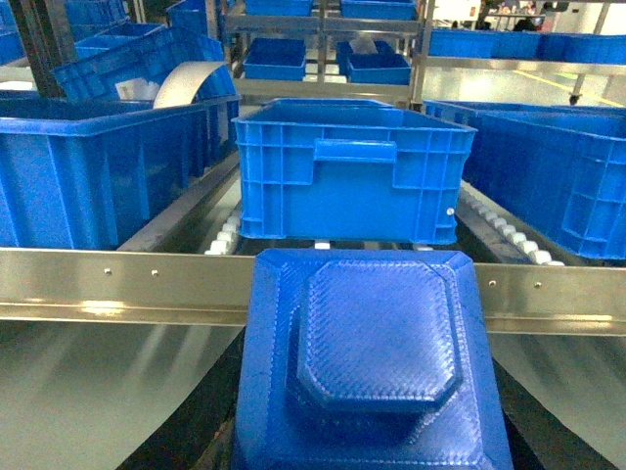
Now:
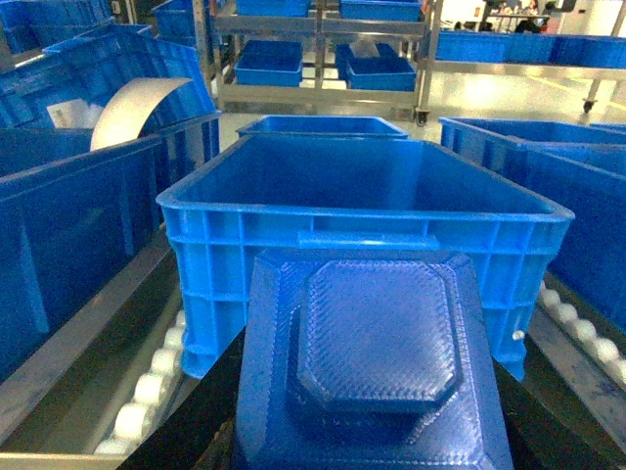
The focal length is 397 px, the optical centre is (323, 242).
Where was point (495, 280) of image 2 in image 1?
[432, 171]
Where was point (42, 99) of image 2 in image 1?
[112, 78]
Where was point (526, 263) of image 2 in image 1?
[450, 161]
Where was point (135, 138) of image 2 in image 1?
[189, 103]
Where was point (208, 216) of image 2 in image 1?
[262, 129]
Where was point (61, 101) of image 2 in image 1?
[126, 79]
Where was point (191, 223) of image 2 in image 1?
[251, 133]
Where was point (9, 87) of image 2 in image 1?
[89, 68]
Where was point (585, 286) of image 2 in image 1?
[514, 206]
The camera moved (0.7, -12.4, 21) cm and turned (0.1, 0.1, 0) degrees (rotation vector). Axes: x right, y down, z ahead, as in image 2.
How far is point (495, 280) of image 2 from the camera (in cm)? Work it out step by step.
In image 1: (432, 171)
Lens distortion: small
Corrected for the turn = (432, 171) rotated by (-0.1, -0.1, 0) degrees = (431, 172)
Parallax in y = 172 - 280 = -108 px
Pixels from centre = 172 - 242 = -70 px
Depth = (focal length * move down - pixels from centre * move ahead) / parallax = (397 * (-12.4) - (-70) * 21) / (-108) = (-4922.8 - (-1470)) / (-108) = -3452.8 / (-108) = 32.0 cm
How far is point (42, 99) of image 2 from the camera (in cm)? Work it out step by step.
In image 1: (112, 78)
Lens distortion: small
Corrected for the turn = (112, 78) rotated by (-0.1, -0.1, 0) degrees = (111, 79)
Parallax in x = 111 - 42 = 69 px
Pixels from centre = 111 - 323 = -212 px
Depth = (focal length * move right - pixels from centre * move ahead) / parallax = (397 * 0.7 - (-212) * 21) / 69 = (277.9 - (-4452)) / 69 = 4729.9 / 69 = 68.5 cm
